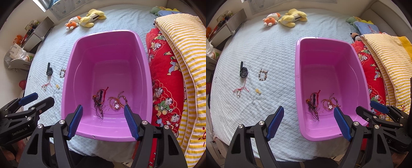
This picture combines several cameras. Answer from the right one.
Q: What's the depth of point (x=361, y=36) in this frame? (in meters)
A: 0.316 meters
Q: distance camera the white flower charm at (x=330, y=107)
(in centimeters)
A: 38.2 centimeters
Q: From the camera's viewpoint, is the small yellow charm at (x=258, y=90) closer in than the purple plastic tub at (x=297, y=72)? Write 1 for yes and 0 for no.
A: 0
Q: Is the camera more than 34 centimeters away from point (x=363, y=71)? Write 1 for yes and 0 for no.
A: 0
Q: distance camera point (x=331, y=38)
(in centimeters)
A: 52.0 centimeters
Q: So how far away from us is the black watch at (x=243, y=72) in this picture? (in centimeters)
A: 35.6 centimeters
